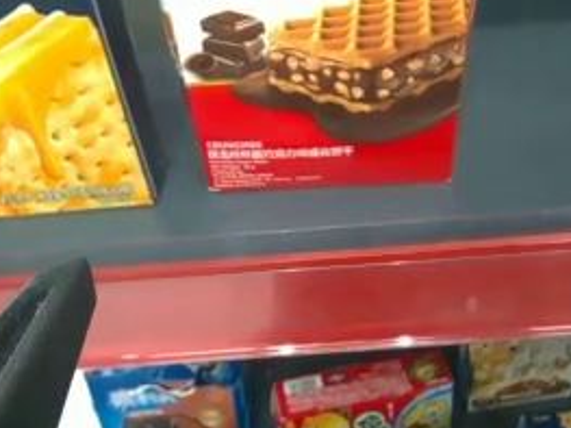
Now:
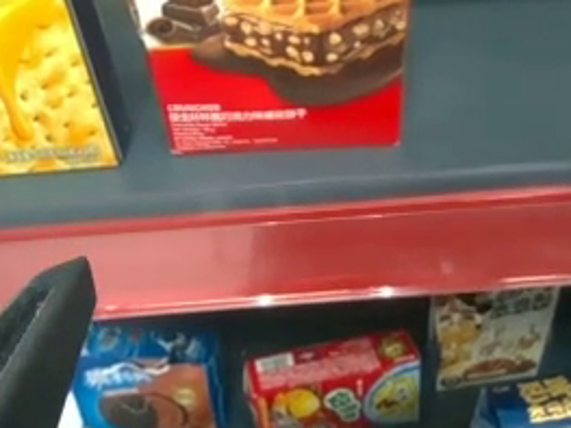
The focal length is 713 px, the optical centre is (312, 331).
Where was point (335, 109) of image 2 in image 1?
[384, 146]
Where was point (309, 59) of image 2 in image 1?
[359, 96]
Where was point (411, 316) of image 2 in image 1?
hidden
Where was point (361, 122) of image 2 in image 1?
[411, 159]
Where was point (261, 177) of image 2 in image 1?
[305, 218]
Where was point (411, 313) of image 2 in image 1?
hidden
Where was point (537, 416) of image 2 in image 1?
out of view
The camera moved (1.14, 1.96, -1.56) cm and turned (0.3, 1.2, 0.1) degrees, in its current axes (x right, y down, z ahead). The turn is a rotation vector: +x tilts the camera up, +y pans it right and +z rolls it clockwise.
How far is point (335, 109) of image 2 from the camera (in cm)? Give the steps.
In image 1: (384, 146)
Lens distortion: small
Corrected for the turn = (384, 146) rotated by (-0.3, -1.2, -0.1) degrees = (369, 150)
Disparity in y = 150 − 109 = 41 px
Pixels from centre = 150 − 331 = -181 px
Depth = (focal length × move down − pixels from centre × move ahead) ÷ disparity = (713 × 1.96 − (-181) × (-1.56)) ÷ 41 = (1397.48 − 282.36) ÷ 41 = 1115.12 ÷ 41 = 27.2 cm
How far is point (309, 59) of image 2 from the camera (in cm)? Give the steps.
In image 1: (359, 96)
Lens distortion: small
Corrected for the turn = (359, 96) rotated by (-0.3, -1.2, -0.1) degrees = (344, 100)
Disparity in y = 100 − 59 = 41 px
Pixels from centre = 100 − 331 = -231 px
Depth = (focal length × move down − pixels from centre × move ahead) ÷ disparity = (713 × 1.96 − (-231) × (-1.56)) ÷ 41 = (1397.48 − 360.36) ÷ 41 = 1037.12 ÷ 41 = 25.3 cm
